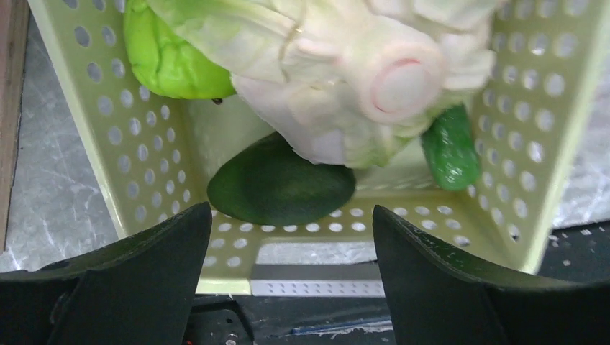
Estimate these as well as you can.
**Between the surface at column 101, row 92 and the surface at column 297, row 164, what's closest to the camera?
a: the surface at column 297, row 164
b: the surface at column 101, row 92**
b

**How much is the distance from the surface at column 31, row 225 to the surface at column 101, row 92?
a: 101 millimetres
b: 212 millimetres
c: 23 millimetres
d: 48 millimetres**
b

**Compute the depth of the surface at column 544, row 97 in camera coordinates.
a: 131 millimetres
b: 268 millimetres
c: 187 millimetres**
a

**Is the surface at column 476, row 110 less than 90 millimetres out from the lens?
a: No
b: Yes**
a

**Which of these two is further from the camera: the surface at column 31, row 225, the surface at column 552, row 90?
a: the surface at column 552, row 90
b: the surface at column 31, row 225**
b

